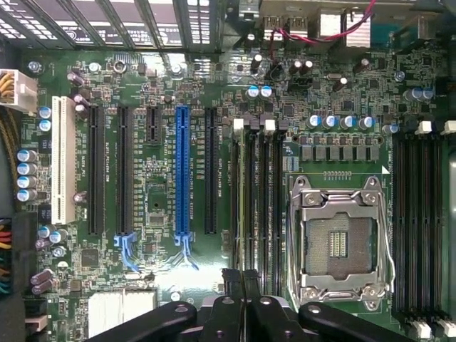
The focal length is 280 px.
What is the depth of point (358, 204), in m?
0.21
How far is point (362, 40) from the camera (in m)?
0.18
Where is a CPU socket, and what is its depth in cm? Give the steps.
Location: (339, 260)
Endpoints: (340, 189), (340, 300)
Apparent span = 300 - 189 = 111 px
Actual span: about 8.4 cm
Depth = focal length * actual span / apparent span = 280 * 8.4 / 111 = 21.2 cm
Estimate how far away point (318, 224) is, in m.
0.21
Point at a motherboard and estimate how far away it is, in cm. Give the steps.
Location: (176, 171)
Endpoints: (18, 196), (396, 192)
Apparent span = sqrt((396 - 18)^2 + (196 - 192)^2) = 378 px
Actual span: about 27.6 cm
Depth = focal length * actual span / apparent span = 280 * 27.6 / 378 = 20.4 cm
